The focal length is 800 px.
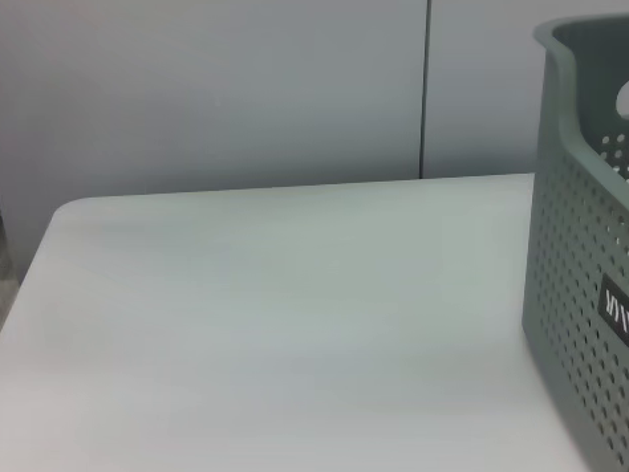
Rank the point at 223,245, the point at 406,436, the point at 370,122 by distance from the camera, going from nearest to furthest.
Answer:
the point at 406,436 < the point at 223,245 < the point at 370,122

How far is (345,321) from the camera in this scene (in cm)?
53.0

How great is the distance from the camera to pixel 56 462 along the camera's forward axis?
428 millimetres

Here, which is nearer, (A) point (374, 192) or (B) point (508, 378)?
(B) point (508, 378)

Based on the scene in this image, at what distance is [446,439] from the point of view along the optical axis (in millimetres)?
431

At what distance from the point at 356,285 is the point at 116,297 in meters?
0.169

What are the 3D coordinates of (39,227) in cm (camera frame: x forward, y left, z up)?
(75.4, 25.6, 0.8)

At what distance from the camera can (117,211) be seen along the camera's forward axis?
2.250 feet

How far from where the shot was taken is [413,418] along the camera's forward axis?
1.462 feet

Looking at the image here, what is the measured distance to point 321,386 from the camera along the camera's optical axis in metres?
0.473

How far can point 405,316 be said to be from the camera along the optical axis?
0.533 metres

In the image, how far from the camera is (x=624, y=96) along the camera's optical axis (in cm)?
73.7

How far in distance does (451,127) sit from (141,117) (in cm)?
27.7

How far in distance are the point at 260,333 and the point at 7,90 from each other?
340mm

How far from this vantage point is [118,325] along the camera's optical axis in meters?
0.537

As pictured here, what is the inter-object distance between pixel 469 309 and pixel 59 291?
28.8cm

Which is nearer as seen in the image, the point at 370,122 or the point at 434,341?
the point at 434,341

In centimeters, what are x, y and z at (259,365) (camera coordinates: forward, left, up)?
(49.4, 3.4, -8.0)

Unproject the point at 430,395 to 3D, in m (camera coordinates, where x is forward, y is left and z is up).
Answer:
(0.462, -0.067, -0.092)

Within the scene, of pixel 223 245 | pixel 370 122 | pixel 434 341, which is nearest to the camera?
pixel 434 341

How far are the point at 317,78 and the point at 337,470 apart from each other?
1.263ft

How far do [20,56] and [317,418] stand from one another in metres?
0.421
